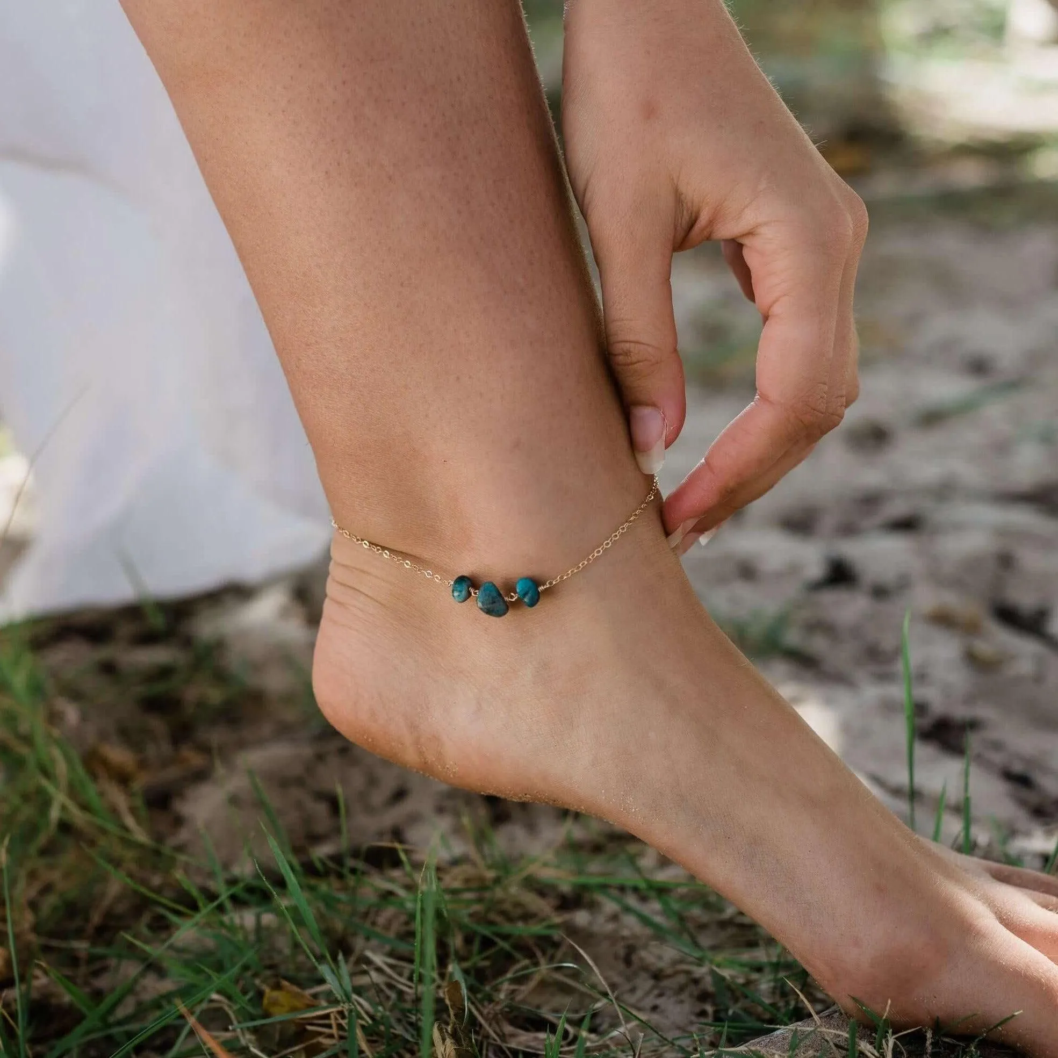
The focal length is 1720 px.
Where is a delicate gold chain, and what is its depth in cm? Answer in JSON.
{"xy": [509, 598], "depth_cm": 42.8}
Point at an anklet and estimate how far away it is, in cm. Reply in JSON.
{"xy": [490, 588], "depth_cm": 42.4}
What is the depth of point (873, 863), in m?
0.418
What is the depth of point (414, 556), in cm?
44.1
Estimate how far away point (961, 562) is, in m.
0.623
